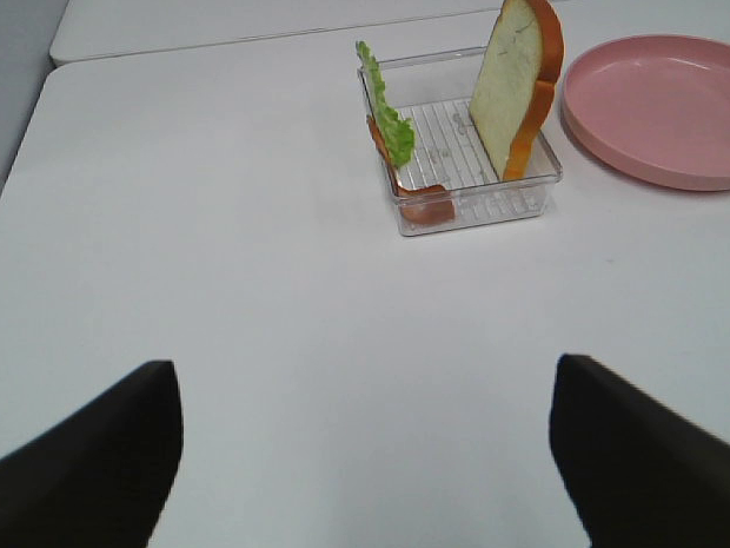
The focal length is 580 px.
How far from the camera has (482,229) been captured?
0.475 m

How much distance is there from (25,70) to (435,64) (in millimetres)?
441

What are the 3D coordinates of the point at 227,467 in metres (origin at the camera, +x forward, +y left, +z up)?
(0.365, 0.084, -0.118)

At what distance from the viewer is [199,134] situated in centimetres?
57.0

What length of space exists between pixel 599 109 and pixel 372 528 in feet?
1.420

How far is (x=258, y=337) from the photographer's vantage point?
42.2 cm

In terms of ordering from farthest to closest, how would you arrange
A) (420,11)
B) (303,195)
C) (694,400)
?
(420,11) → (303,195) → (694,400)

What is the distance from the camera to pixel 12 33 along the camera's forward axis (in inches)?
23.84

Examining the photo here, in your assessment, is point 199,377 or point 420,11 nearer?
point 199,377

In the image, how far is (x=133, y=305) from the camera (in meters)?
0.445

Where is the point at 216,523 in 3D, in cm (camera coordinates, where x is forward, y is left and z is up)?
(34.5, 8.6, -14.3)

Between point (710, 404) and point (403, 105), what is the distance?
1.225 ft

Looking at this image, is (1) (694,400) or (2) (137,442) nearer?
(2) (137,442)

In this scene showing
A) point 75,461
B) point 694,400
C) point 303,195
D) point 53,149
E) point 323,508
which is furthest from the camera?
point 53,149

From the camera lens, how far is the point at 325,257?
46.5 centimetres

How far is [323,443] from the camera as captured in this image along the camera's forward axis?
1.217 ft

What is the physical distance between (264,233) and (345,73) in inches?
9.42

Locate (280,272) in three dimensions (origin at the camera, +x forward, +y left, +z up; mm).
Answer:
(457, 66, 1)

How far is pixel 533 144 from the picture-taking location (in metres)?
0.480

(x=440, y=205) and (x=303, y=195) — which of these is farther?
(x=303, y=195)

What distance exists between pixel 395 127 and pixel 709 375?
0.288 meters

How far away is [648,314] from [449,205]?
0.162 metres

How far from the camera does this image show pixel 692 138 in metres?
0.524
